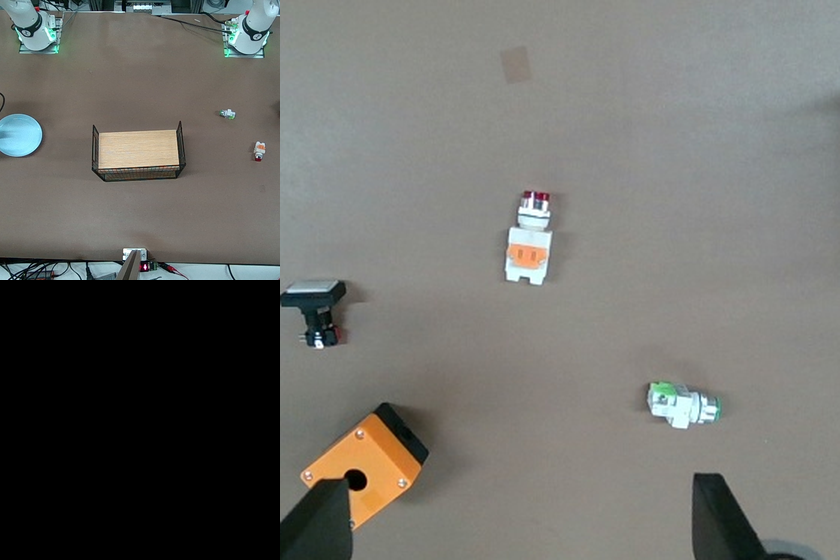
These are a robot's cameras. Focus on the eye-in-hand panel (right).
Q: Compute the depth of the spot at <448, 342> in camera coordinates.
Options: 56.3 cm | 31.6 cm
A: 56.3 cm
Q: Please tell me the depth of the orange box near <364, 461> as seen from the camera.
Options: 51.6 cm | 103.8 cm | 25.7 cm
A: 51.6 cm
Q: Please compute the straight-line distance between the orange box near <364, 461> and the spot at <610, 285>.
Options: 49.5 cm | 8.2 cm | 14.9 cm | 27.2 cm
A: 27.2 cm
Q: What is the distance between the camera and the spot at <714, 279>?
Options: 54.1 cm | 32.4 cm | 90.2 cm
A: 54.1 cm
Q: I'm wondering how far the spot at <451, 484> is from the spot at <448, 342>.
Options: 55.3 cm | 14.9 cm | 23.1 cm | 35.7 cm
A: 14.9 cm
